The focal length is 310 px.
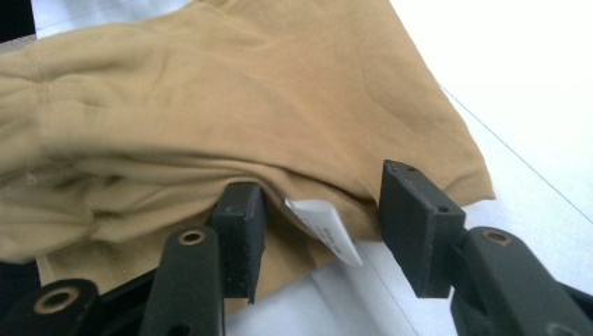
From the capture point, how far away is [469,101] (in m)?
0.167

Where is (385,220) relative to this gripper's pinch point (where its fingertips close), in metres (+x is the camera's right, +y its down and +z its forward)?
(0.018, 0.010, -0.020)

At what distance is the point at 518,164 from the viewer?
0.145 metres

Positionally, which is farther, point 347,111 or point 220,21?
point 220,21

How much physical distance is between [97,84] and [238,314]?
0.104 metres

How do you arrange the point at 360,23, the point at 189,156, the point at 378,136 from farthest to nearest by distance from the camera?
the point at 360,23, the point at 378,136, the point at 189,156

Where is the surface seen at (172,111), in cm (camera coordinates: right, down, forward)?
(-4.3, -1.9, 10.5)

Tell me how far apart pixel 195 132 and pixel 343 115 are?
63 mm

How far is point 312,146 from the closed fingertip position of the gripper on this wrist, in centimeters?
1.6

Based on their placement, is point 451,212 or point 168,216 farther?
point 168,216

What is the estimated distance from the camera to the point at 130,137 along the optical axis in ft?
0.313

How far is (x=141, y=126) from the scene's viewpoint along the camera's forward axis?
98 millimetres

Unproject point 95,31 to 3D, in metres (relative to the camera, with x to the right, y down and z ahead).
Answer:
(-0.091, -0.062, 0.138)

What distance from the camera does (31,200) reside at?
0.105 meters

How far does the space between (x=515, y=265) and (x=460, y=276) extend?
0.041 ft

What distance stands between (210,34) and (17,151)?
0.105 meters

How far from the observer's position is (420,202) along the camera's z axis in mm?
74

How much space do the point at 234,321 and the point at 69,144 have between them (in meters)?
0.084

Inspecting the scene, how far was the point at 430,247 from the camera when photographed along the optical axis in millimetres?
71

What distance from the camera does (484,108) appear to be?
16.4cm

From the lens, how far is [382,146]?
11.9 cm

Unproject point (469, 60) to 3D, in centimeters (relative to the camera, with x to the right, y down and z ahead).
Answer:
(10.5, -6.5, 18.3)

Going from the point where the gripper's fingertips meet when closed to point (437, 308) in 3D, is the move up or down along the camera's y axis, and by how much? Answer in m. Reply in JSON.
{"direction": "down", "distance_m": 0.047}

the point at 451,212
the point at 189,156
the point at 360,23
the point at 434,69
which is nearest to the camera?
the point at 451,212

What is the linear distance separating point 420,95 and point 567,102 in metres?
0.106

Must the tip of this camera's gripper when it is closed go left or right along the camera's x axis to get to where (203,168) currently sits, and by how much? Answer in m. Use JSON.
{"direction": "left", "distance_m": 0.038}

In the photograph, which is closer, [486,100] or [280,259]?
[280,259]
